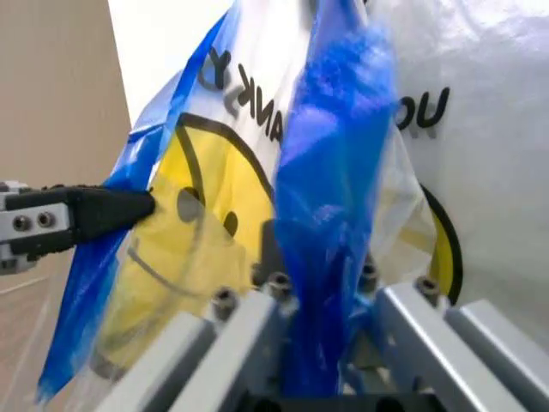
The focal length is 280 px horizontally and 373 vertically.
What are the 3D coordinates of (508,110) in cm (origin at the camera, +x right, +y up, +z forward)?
(13.2, 4.0, 15.4)

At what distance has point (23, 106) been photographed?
1.640m

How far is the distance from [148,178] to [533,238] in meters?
0.214

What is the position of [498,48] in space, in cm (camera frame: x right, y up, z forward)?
(12.6, 6.6, 15.3)

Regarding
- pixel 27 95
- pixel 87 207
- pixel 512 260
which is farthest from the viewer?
pixel 27 95

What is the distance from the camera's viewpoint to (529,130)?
0.149 m

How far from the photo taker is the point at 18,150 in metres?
1.635

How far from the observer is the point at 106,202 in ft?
0.435

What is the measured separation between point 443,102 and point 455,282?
9.1 centimetres

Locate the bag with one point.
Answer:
(331, 215)

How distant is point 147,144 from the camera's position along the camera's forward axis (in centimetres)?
14.4

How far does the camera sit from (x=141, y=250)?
0.145m

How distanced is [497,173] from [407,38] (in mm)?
86

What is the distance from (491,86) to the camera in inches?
6.21

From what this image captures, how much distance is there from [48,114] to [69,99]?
0.134 m

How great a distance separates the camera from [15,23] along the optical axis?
1.604m

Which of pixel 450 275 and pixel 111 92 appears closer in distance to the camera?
pixel 450 275

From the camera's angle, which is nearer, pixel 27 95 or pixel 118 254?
pixel 118 254
